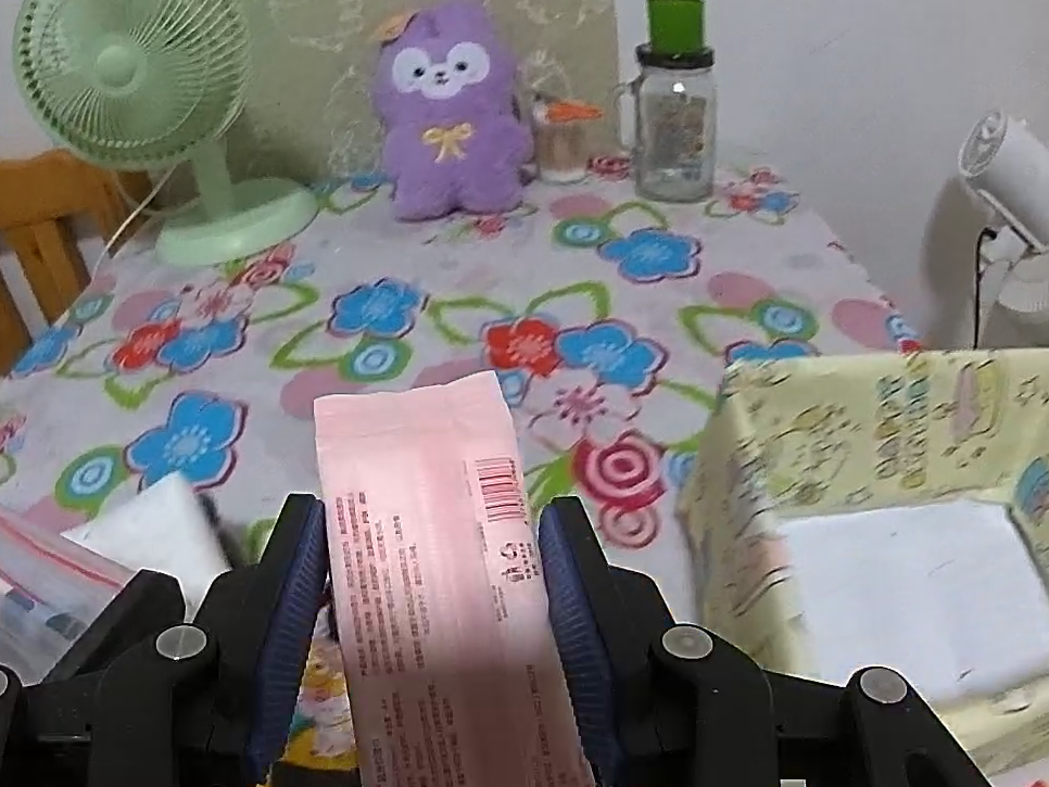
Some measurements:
Query: Check this for me: is the purple plush toy narrower than 30 cm? Answer yes or no.
Result: yes
Query: Moving the green desk fan so it sits at the pink packet: farther from the camera, or closer to the camera?
Result: closer
Query: Hey, the place where the green desk fan at column 133, row 36 is: how would the purple plush toy at column 458, row 143 have to move to get there, in the camera's left/right, up/down and forward/back? Measure in cm. Count right and up and forward as positive.
Result: [-25.4, 5.9, -13.6]
